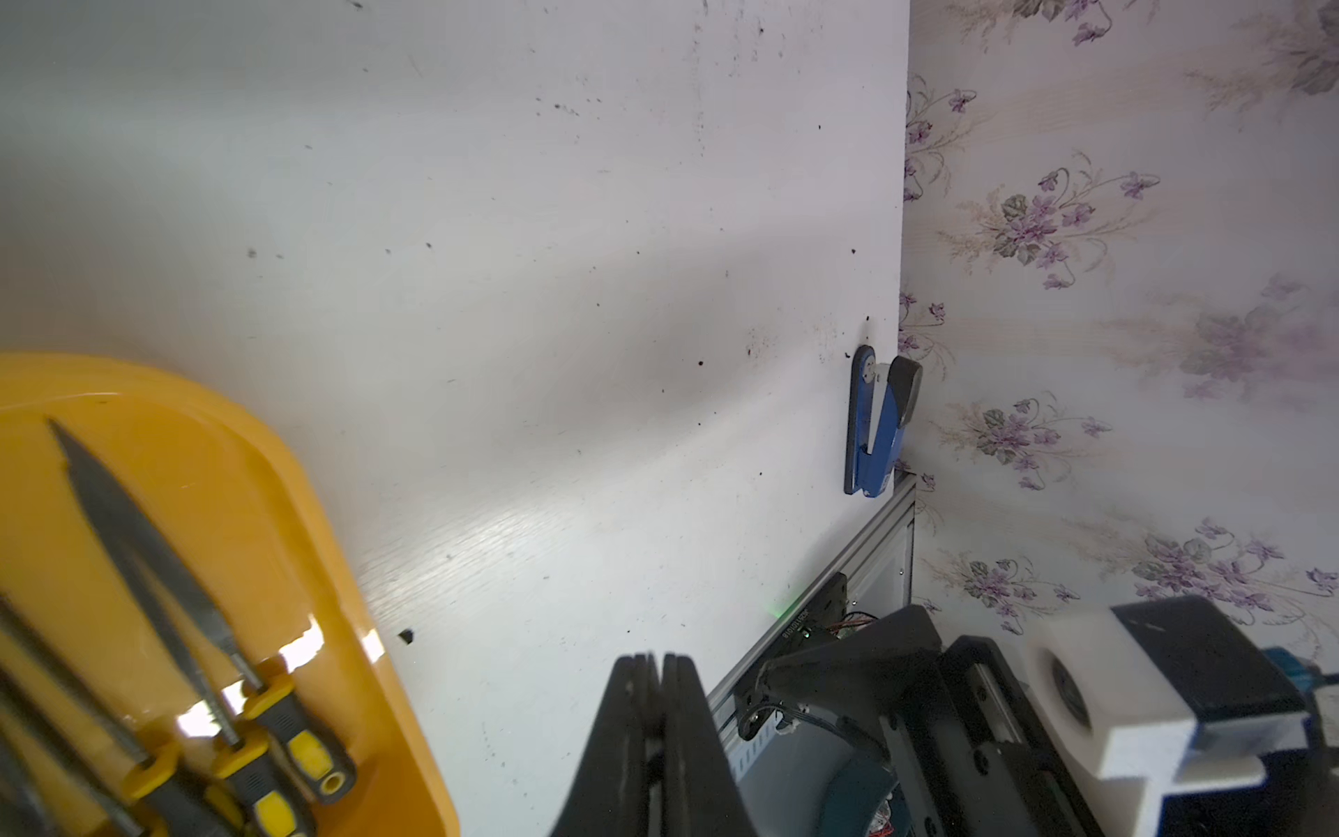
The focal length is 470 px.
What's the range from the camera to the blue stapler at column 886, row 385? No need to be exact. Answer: About 49 centimetres.
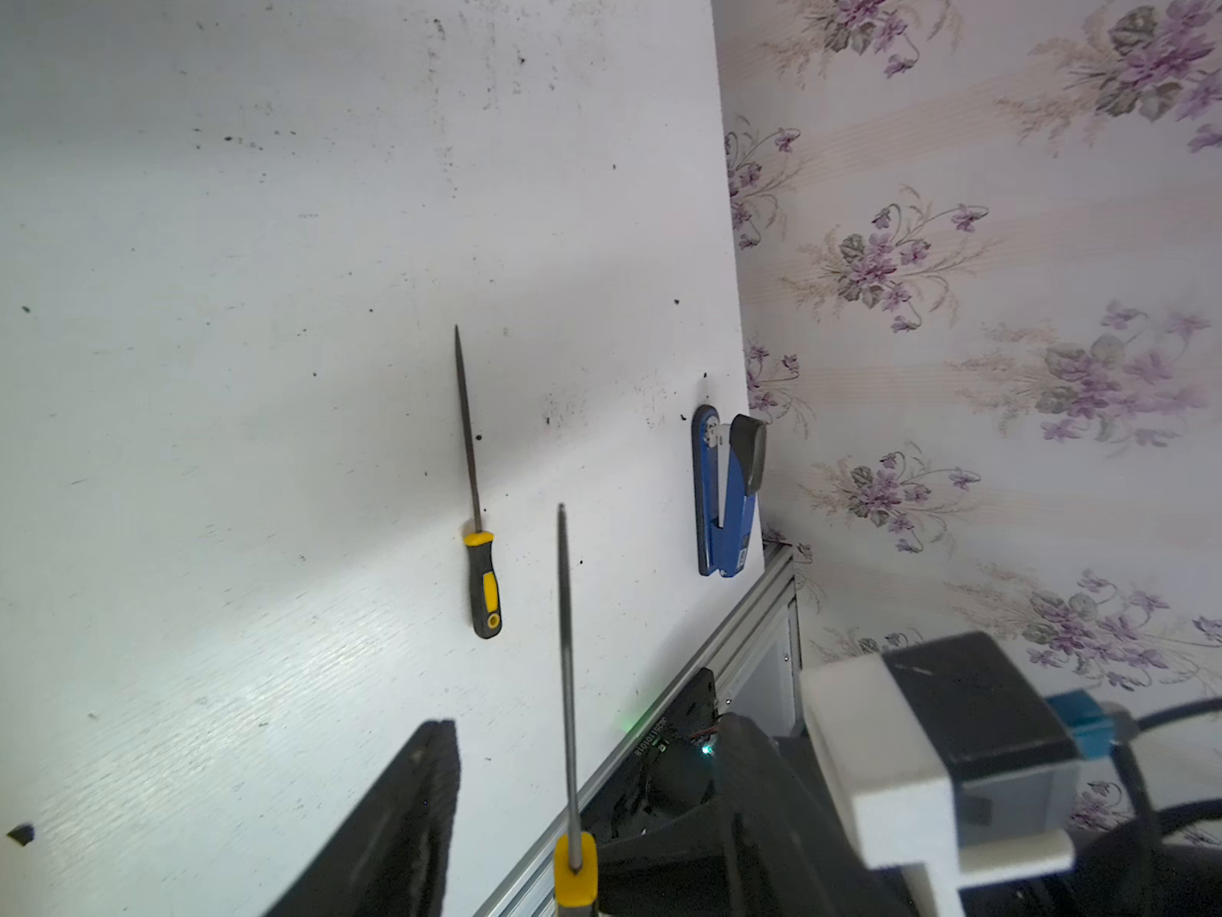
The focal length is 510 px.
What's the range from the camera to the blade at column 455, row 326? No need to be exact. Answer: About 30 centimetres.
